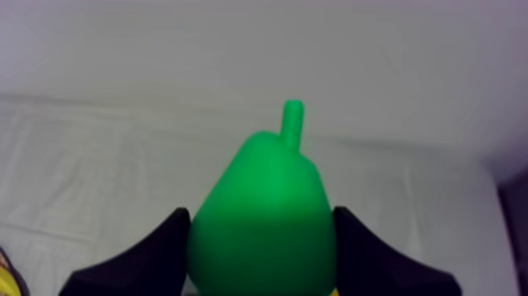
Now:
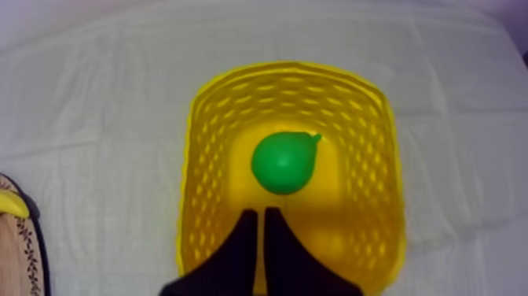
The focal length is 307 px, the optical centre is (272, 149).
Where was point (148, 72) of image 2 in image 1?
[150, 185]
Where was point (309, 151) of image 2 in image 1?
out of view
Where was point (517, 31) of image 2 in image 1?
[501, 168]
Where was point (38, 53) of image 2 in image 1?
[39, 115]
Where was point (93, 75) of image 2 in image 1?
[94, 169]
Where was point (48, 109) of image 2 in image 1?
[44, 188]
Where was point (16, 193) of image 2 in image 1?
[8, 269]
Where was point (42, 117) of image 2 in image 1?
[37, 195]
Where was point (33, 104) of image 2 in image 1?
[28, 175]
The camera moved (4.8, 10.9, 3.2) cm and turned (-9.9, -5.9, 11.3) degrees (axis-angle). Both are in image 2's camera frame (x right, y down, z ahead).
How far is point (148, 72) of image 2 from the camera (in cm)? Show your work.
Match in image 1: (150, 185)
Lens distortion: too large to triangulate
Depth ≈ 37.5 cm
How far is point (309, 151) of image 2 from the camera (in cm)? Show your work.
Match in image 1: out of view, so can't triangulate
Depth ≈ 29.6 cm
